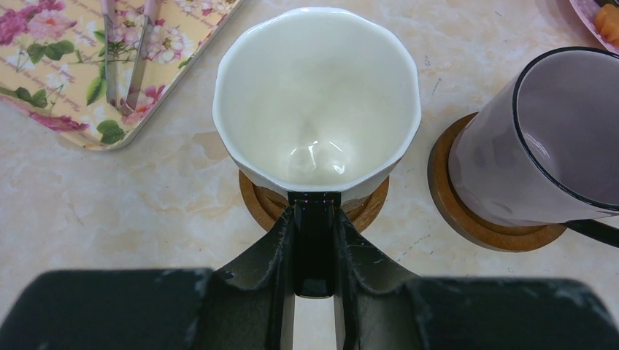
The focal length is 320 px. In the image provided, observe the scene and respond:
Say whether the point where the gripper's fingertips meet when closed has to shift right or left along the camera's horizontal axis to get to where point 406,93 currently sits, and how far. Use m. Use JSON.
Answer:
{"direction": "right", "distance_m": 0.037}

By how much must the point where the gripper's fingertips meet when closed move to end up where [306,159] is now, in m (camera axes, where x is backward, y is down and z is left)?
(-0.025, -0.028, 0.004)

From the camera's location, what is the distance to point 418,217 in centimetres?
23.3

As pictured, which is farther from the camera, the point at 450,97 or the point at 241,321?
the point at 450,97

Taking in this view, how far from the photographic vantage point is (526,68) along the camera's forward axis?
0.162m

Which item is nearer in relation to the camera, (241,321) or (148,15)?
(241,321)

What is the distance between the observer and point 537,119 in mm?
218

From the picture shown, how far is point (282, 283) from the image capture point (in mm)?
92

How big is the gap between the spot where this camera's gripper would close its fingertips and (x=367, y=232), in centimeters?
9.1

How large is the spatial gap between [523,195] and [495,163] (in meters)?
0.021

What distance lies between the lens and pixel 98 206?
0.226 meters

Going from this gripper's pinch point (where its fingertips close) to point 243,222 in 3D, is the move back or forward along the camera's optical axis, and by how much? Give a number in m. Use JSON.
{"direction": "forward", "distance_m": 0.078}

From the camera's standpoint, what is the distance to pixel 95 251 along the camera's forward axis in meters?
0.217

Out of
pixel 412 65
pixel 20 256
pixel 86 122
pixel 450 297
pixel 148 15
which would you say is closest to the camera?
pixel 450 297

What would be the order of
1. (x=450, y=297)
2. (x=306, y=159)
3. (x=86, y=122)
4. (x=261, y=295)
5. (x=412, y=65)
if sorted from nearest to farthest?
1. (x=450, y=297)
2. (x=261, y=295)
3. (x=412, y=65)
4. (x=306, y=159)
5. (x=86, y=122)

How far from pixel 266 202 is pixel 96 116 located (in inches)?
6.00

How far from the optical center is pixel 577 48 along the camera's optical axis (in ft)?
0.545

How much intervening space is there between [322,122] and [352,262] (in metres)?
0.097

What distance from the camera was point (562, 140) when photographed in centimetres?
21.7

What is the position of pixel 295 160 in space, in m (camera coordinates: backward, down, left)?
(-0.172, -0.008, 0.011)

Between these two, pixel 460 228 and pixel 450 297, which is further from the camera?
pixel 460 228

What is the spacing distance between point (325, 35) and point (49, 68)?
0.820 feet

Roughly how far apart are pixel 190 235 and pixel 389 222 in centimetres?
14.3

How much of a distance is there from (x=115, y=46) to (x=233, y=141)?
0.216 metres

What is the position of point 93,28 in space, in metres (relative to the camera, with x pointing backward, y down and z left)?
(-0.264, -0.124, 0.187)

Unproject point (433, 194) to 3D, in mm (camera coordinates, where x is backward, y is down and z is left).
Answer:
(-236, 15, -89)

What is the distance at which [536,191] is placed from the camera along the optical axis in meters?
0.155
